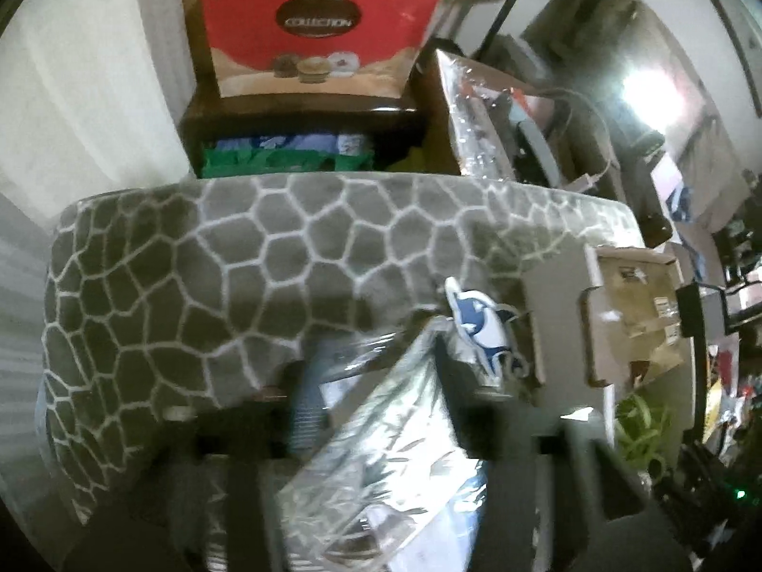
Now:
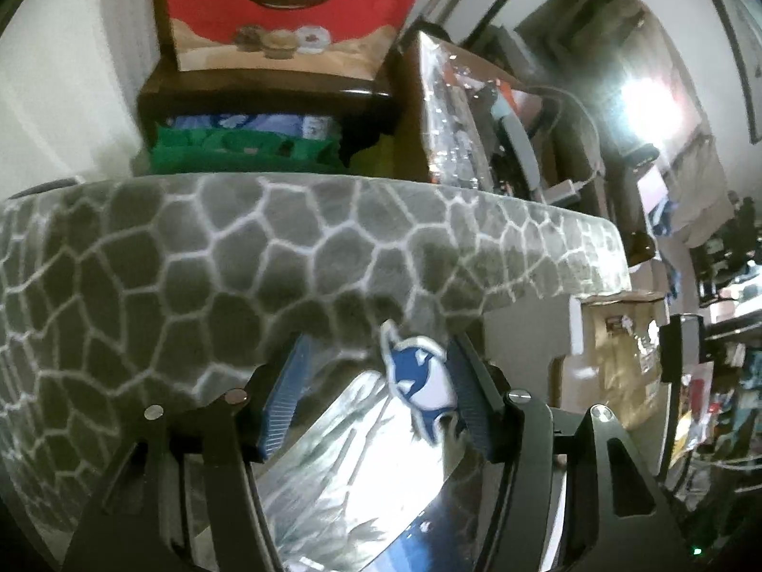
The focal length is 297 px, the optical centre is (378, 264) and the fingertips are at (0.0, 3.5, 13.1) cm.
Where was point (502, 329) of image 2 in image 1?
[537, 283]
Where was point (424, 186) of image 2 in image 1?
[464, 179]
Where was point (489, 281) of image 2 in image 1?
[523, 250]
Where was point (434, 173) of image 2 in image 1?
[465, 176]
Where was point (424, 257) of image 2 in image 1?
[471, 231]
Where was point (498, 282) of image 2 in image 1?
[530, 251]
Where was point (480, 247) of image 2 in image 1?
[513, 224]
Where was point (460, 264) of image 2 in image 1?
[499, 237]
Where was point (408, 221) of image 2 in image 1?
[456, 205]
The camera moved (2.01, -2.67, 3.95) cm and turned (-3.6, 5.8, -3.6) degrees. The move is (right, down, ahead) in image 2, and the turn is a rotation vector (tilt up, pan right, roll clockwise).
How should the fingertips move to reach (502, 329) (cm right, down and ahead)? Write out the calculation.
Same point in image 1: (537, 283)
Lens distortion: noticeable, but triangulation still works here
Corrected for the turn = (537, 283) rotated by (3.6, -5.8, 3.6) degrees = (499, 272)
Parallax in y = 272 - 329 = -57 px
Pixels from centre = 272 - 264 = 8 px
Depth = (focal length * move down - pixels from centre * move ahead) / parallax = (297 * (-2.67) - 8 * 3.95) / (-57) = (-792.99 - 31.6) / (-57) = -824.59 / (-57) = 14.5 cm
Right of the camera ~ 6.6 cm
Down from the camera ~ 3.4 cm
From the fingertips = (right, down, depth) - fingertips = (6.6, 3.4, 14.5) - (0.0, 3.5, 13.1) = (6.6, -0.1, 1.4) cm
Between the fingers? no
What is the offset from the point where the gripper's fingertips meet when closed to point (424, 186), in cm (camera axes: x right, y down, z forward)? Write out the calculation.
Same point in image 1: (464, 179)
Lens distortion: too large to triangulate
Estimated depth ~ 16.6 cm
Right of the camera ~ 2.7 cm
Down from the camera ~ -4.5 cm
From the fingertips = (right, down, depth) - fingertips = (2.7, -4.5, 16.6) - (0.0, 3.5, 13.1) = (2.7, -8.0, 3.5) cm
Between the fingers? no
